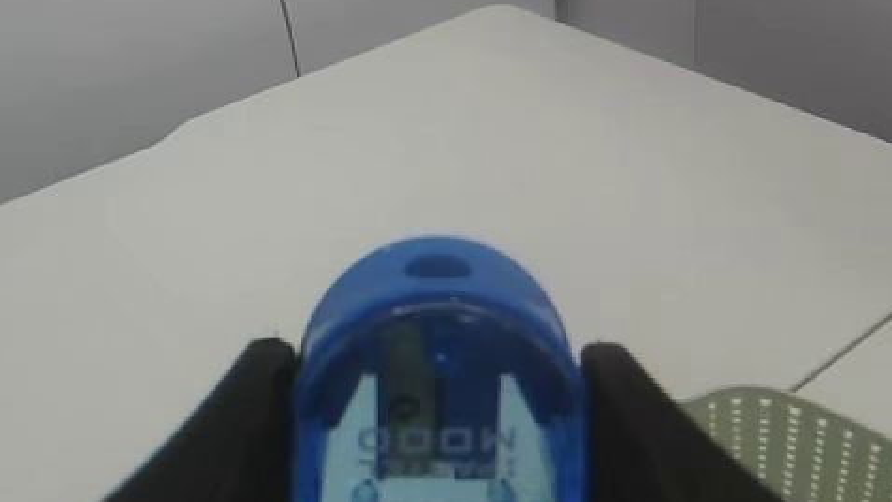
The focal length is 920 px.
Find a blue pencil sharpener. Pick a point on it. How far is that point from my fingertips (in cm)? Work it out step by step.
Where the fingertips would meet: pixel (439, 410), depth ≈ 12.0 cm
Blue pencil sharpener: pixel (437, 454), depth ≈ 10.8 cm
Ahead = object depth - fingertip depth = 10.8 - 12.0 = -1.2 cm
Right of the fingertips ≈ 0.0 cm
Down from the fingertips ≈ 0.2 cm
Distance = sqrt(ahead^2 + right^2 + down^2) = sqrt((-1.2)^2 + 0.0^2 + 0.2^2) = 1.2 cm
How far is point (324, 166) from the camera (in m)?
0.80
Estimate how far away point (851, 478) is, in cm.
39.5
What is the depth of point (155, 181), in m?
0.81
